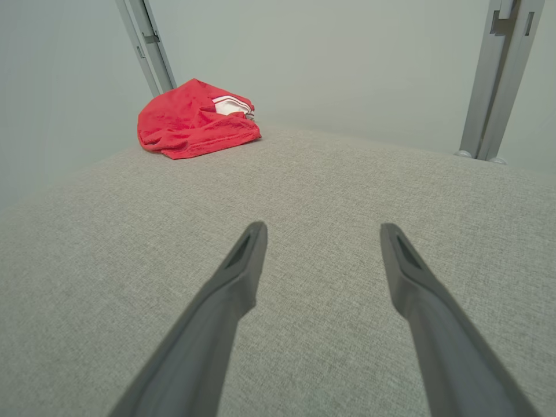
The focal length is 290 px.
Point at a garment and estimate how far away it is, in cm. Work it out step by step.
Location: (196, 120)
Opposite edges: (138, 132), (250, 103)
Span in the image = √((250 − 138)² + (132 − 103)²) = 116 px
True span ≈ 20.0 cm
Depth = focal length × true span ÷ span in the image = 290 × 20.0 ÷ 116 = 50.0 cm
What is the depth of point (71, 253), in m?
0.276
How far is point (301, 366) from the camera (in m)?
0.166
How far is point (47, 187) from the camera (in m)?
0.408
